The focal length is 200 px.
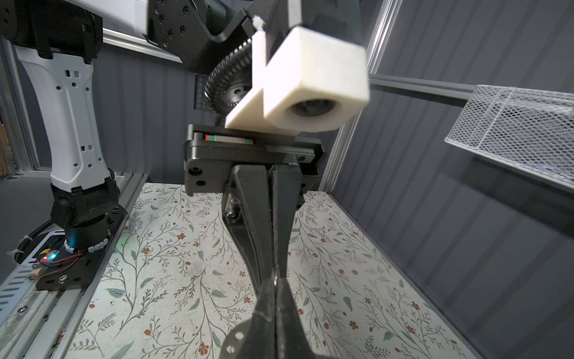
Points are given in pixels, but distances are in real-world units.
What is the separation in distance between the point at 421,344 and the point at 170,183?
2.672ft

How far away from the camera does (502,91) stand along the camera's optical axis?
345 mm

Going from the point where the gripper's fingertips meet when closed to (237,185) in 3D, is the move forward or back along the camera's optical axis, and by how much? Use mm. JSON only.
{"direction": "forward", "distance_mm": 28}

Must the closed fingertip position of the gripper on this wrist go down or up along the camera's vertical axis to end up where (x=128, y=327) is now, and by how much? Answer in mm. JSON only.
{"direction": "down", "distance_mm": 176}

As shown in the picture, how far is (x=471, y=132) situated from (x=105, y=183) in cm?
69.9

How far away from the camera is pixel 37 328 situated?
29.4 centimetres

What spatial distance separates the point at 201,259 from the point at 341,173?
66.5 cm

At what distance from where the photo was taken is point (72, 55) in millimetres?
292

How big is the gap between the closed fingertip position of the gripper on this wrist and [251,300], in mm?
362

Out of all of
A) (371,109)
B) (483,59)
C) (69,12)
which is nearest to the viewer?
(69,12)

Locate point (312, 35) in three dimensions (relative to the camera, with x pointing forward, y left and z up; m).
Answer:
(0.061, -0.011, 0.039)

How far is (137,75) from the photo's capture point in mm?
587

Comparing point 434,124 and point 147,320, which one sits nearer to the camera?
point 147,320

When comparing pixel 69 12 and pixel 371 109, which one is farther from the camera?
pixel 371 109

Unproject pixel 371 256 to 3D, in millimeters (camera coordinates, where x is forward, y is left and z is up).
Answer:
(603, -284, -231)

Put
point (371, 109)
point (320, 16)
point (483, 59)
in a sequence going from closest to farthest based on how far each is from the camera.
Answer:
point (320, 16), point (483, 59), point (371, 109)

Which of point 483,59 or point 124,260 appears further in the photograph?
point 483,59

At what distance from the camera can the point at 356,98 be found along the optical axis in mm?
73

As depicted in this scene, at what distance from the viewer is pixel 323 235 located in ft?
2.09

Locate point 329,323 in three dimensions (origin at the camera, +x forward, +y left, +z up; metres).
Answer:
(0.399, -0.106, -0.276)

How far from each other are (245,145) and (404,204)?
64.5cm

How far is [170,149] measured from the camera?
69.3 centimetres

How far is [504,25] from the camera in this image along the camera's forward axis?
1.420 feet

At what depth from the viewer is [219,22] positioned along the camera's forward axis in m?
0.19

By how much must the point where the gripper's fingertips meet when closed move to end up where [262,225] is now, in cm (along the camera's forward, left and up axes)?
(2.4, 0.7, 2.2)

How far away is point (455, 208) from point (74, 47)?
80.1cm

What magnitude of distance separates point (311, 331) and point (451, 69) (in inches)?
26.46
